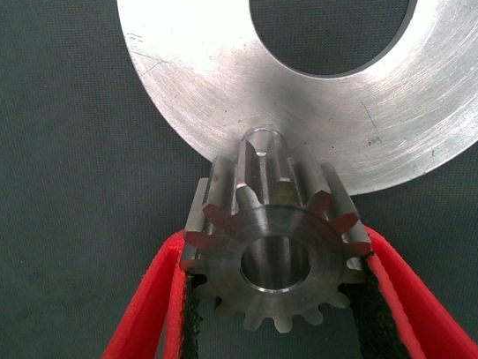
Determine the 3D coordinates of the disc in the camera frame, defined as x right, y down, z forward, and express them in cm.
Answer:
(5.0, -1.1, 11.2)
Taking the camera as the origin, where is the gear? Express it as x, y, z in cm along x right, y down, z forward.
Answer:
(0.8, 1.7, 7.2)
